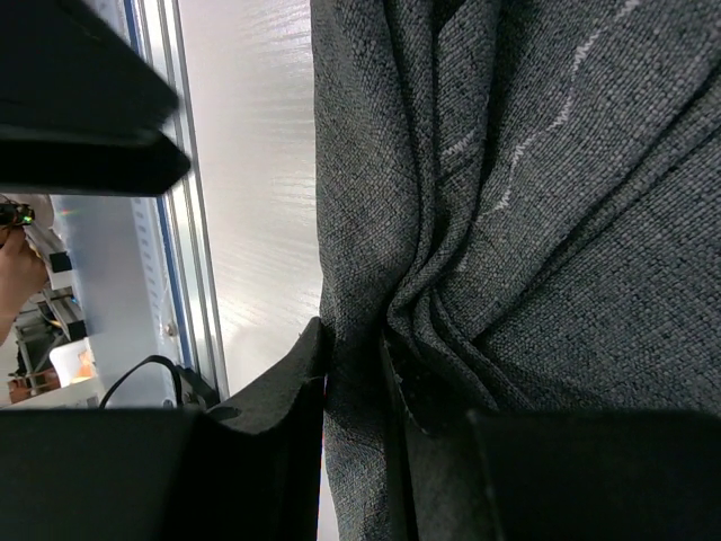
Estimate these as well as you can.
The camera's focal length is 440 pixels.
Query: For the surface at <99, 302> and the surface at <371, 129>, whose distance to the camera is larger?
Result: surface at <99, 302>
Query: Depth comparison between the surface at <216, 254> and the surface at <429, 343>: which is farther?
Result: surface at <216, 254>
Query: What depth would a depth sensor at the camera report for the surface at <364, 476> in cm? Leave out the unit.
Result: 14.2
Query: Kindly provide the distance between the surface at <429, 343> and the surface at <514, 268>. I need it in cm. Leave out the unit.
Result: 3.1
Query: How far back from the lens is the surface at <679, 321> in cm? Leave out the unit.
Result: 8.7
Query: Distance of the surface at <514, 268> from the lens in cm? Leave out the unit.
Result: 10.5
